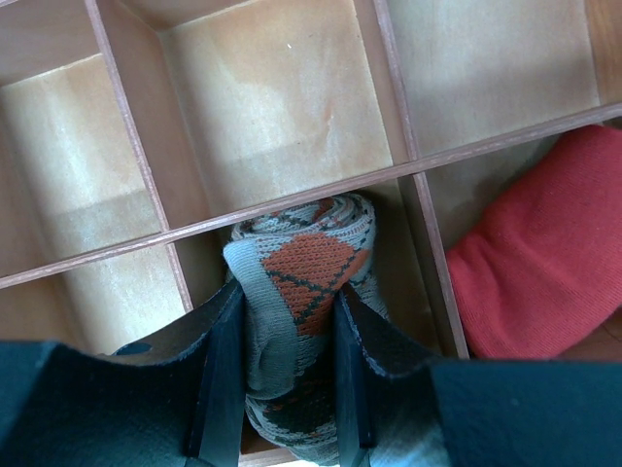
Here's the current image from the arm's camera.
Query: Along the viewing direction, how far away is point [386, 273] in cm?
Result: roughly 15.7cm
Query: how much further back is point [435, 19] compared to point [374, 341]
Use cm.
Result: roughly 5.6cm
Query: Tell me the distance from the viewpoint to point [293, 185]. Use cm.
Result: roughly 15.5cm
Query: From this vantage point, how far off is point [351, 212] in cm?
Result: roughly 13.1cm
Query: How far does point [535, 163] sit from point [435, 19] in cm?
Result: roughly 6.6cm
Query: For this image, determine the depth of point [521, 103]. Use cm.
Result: roughly 13.8cm
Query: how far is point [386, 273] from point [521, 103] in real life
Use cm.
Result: roughly 8.1cm
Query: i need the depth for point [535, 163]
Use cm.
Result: roughly 14.5cm
